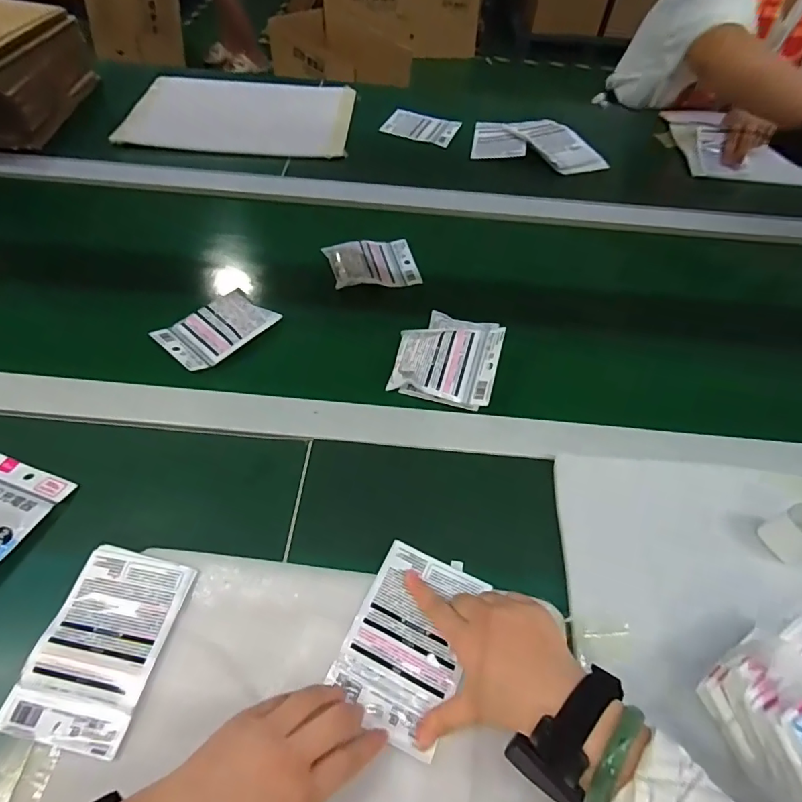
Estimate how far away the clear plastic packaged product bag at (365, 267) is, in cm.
70.9
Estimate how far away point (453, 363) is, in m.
0.568
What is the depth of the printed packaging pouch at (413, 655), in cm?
41.2
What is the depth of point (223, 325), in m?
0.600
